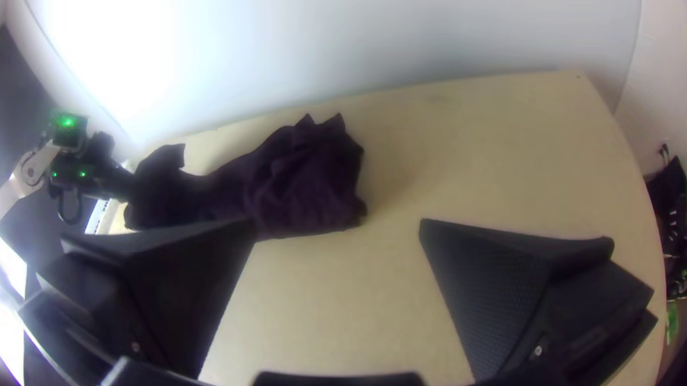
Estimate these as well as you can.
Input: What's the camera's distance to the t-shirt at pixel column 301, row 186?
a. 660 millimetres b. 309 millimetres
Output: b
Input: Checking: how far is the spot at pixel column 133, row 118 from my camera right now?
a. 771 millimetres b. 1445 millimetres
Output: a
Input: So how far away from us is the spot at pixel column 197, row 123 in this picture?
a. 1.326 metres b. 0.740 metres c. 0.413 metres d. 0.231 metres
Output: b
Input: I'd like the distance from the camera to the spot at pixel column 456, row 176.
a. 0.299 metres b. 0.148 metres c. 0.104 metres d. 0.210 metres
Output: a
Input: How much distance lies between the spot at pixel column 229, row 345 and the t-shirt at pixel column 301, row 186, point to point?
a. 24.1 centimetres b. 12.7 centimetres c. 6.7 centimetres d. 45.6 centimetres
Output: a
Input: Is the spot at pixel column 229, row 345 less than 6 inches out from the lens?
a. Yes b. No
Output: b
